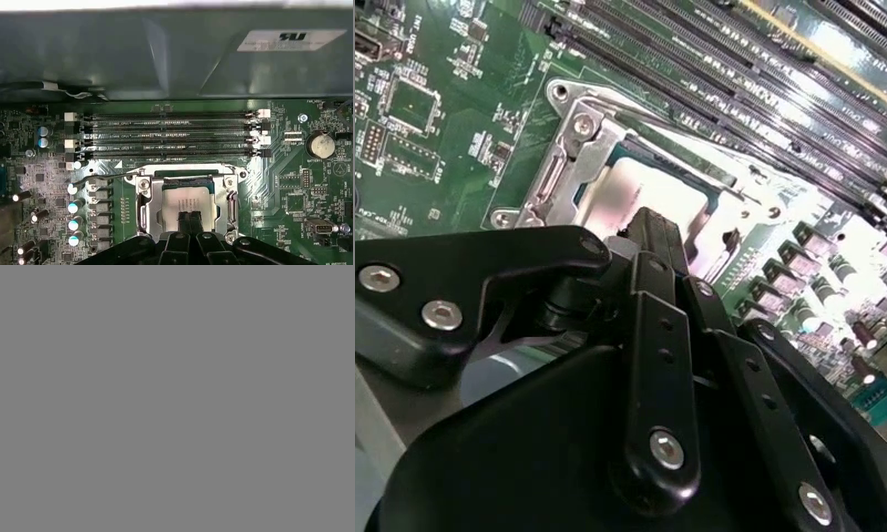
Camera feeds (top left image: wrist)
Input: So which is further, point (152, 247) or the cpu at pixel (187, 200)?
Output: Depth comparison of point (152, 247) and the cpu at pixel (187, 200): the farther is the cpu at pixel (187, 200).
Input: Nearer to camera: point (331, 147), or point (30, 32)?
Output: Of point (331, 147) and point (30, 32), the lower depth value goes to point (30, 32).
Input: camera to point (304, 182) distance pls
Output: From where the picture was taken, point (304, 182) is about 0.185 m away.
Input: i need the depth for point (96, 206)
Output: Point (96, 206) lies at roughly 0.176 m from the camera.
